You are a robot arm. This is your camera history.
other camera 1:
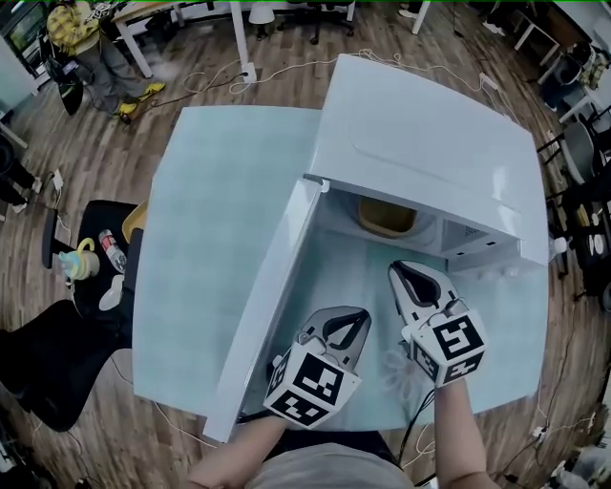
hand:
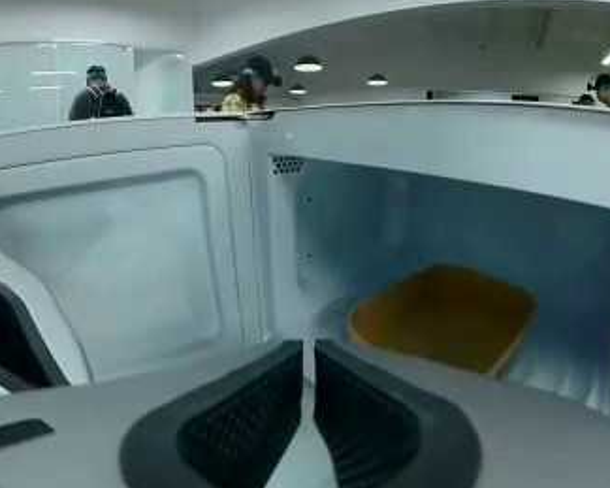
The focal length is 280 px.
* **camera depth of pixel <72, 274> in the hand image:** 17 centimetres
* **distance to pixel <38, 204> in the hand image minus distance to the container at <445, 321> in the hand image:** -14 centimetres
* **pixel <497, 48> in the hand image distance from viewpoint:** 321 centimetres
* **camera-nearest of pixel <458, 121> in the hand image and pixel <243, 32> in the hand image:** Pixel <458, 121> in the hand image
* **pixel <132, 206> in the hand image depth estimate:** 18 centimetres
